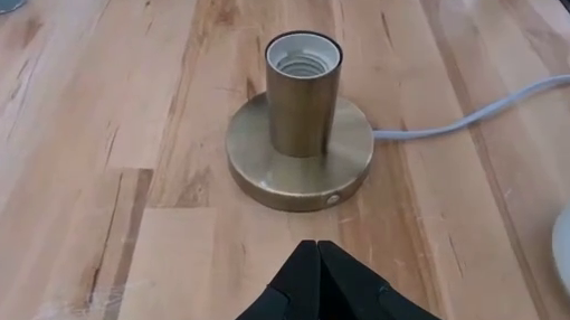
Q1. Tell me how wide the brass socket is. In cm, please. No need to be exact. Format: JSON
A1. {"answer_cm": 9}

Q2. Along the viewing direction, how far away is the brass socket (cm)? No need to be exact. Format: JSON
A2. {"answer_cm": 20}

